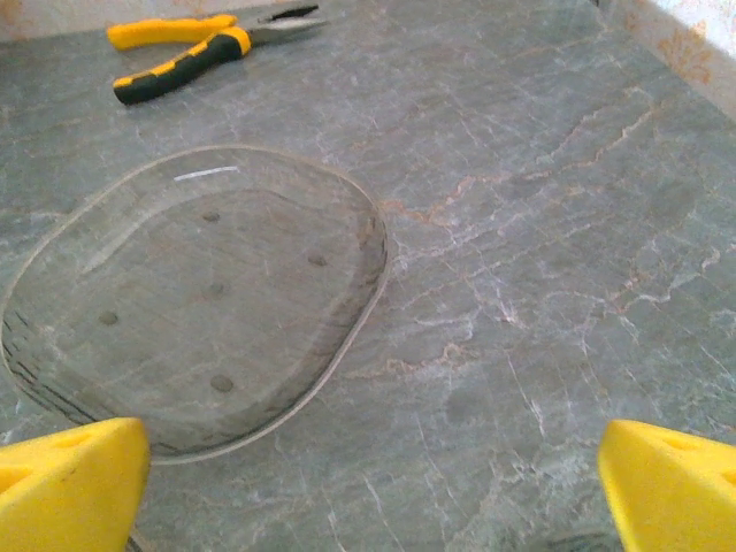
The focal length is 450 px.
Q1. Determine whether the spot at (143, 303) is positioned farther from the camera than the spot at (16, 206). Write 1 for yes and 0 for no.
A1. 0

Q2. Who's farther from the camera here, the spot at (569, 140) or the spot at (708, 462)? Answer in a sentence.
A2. From the camera's viewpoint, the farther of the spot at (569, 140) and the spot at (708, 462) is the spot at (569, 140).

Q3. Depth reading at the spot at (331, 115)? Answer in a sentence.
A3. Seen from the camera, the spot at (331, 115) lies at a depth of 27.0 centimetres.

